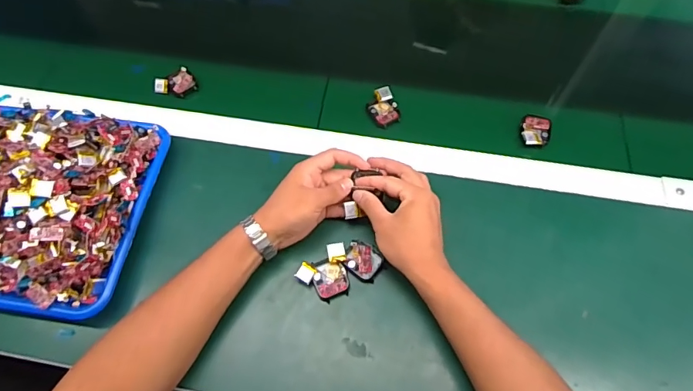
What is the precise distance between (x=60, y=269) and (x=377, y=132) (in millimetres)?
400

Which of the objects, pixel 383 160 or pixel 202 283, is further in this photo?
pixel 383 160

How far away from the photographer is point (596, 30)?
2.794 ft

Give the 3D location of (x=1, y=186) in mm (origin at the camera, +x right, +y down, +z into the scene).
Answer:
(-368, -9, 463)

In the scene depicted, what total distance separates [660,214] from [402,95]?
0.343 metres

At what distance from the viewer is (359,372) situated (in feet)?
1.473

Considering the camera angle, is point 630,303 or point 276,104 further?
point 276,104

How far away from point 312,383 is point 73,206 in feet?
1.055

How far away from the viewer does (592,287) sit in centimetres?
47.6

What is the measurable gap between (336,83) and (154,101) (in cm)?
25.7

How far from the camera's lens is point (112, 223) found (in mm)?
478

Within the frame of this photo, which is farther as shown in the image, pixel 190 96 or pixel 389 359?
pixel 190 96

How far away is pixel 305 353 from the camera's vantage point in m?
0.461

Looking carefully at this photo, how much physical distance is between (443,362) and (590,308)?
17.2cm

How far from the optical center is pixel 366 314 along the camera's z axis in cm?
47.3

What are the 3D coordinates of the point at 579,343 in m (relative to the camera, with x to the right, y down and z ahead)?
(0.245, 0.156, 0.456)

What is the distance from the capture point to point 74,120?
536 millimetres

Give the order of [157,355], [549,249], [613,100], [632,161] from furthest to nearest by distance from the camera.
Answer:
[613,100], [632,161], [549,249], [157,355]

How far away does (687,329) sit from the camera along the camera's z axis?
45.1 cm

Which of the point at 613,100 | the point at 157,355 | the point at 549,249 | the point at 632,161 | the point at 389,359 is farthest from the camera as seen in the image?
the point at 613,100

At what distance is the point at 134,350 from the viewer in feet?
1.310

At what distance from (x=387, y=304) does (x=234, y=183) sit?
247 millimetres

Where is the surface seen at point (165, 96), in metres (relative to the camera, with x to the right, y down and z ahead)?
(-0.254, -0.139, 0.609)
